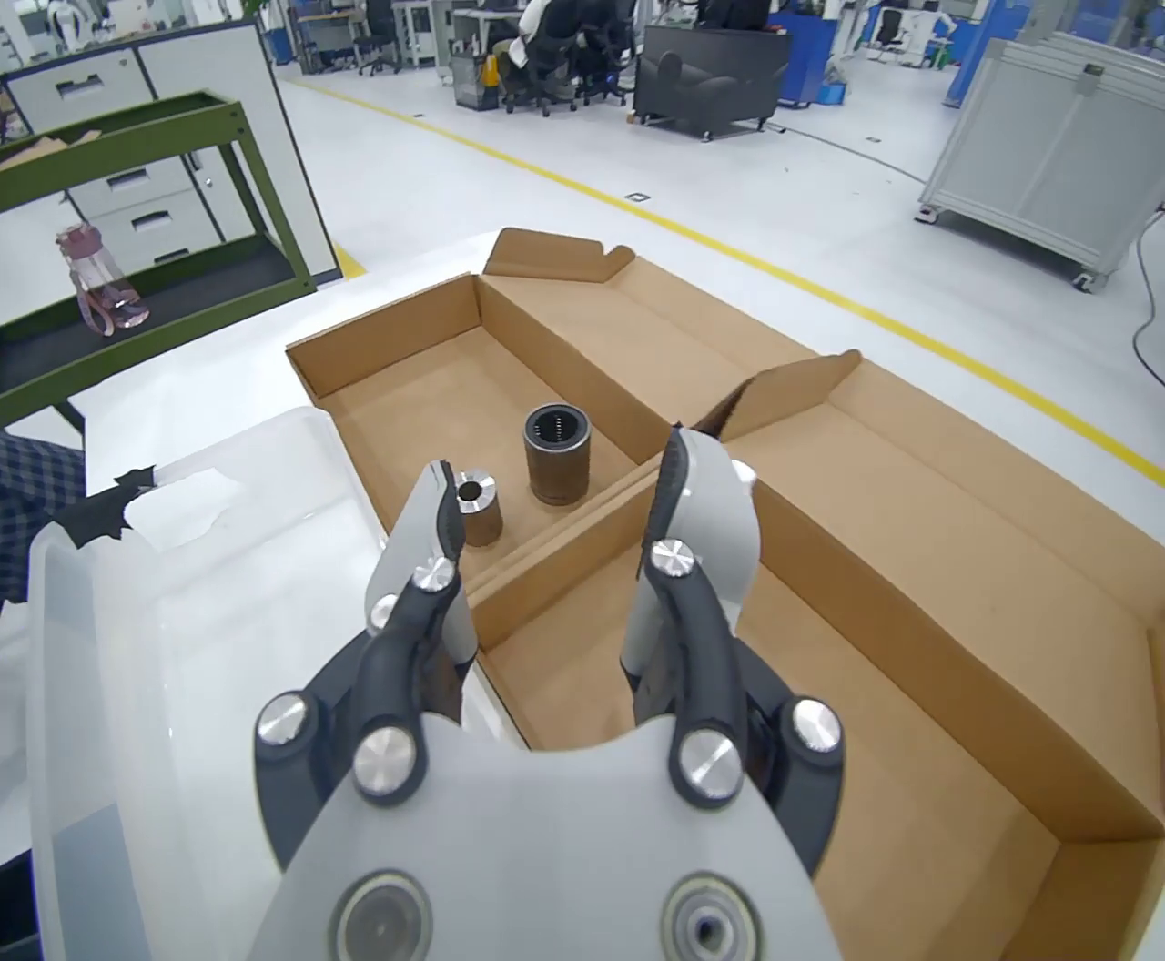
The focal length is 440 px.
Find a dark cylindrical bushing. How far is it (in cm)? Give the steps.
Position in the image: (556, 485)
Edges: (557, 403), (557, 505)
Size in pixels = 505 - 403 = 102 px
True size ≈ 8.4 cm
Depth = focal length · true size / size in pixels = 440 · 8.4 / 102 = 36.2 cm
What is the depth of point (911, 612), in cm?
24.4
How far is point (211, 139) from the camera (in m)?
0.708
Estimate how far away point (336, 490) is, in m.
0.375
